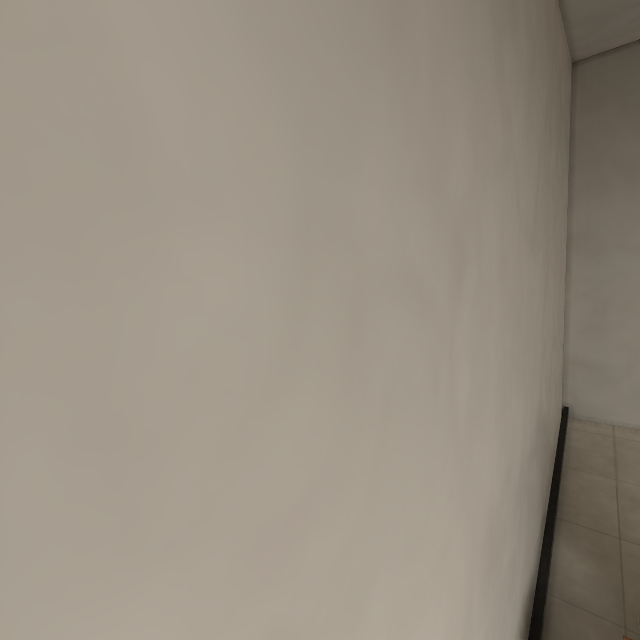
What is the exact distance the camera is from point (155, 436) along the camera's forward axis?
0.194m

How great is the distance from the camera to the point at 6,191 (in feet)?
0.462

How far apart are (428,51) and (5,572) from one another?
2.141 feet

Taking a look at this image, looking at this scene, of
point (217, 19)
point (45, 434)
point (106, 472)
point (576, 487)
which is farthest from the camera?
point (576, 487)

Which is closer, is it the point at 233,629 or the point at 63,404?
the point at 63,404

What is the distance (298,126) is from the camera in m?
0.276

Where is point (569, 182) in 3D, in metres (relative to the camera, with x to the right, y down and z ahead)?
(2.137, -1.178, 2.905)

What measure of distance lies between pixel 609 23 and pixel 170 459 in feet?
10.793

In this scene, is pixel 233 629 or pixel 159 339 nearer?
pixel 159 339

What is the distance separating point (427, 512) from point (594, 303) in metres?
3.440

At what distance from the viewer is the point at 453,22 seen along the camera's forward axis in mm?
549

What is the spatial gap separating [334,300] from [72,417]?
21.9 centimetres

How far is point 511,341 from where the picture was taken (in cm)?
107.5

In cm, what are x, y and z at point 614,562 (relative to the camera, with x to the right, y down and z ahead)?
(182.5, 150.3, 210.2)

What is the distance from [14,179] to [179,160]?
8.0 centimetres

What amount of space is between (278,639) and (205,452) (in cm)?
19.4

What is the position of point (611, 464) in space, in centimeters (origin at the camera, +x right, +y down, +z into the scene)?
(242.4, 120.1, 281.9)

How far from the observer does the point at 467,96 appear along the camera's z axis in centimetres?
62.2

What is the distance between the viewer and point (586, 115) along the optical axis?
106.91 inches

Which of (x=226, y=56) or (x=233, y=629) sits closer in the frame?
(x=226, y=56)

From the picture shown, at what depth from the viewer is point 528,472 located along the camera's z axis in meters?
1.548

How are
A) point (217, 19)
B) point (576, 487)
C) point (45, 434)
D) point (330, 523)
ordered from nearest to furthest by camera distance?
point (45, 434) < point (217, 19) < point (330, 523) < point (576, 487)

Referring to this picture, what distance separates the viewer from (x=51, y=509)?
6.19 inches
